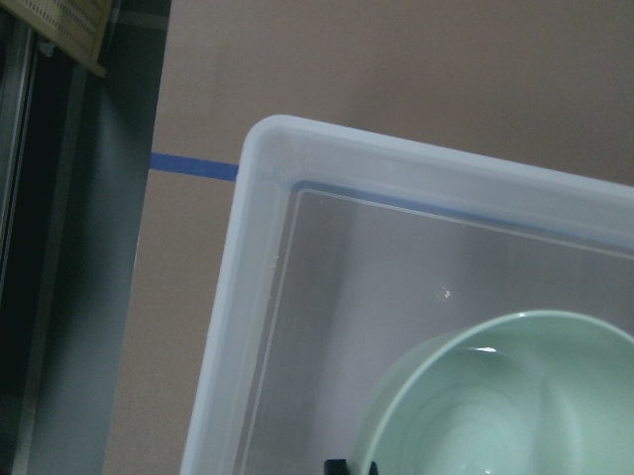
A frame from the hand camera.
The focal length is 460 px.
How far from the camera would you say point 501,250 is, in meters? 0.270 meters.
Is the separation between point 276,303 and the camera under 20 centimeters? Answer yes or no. No.
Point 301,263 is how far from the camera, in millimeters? 273 millimeters.
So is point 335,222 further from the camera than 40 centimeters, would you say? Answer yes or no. No.
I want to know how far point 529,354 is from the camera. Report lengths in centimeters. 22.7 centimeters.
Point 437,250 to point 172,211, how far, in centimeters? 15.8 centimeters.
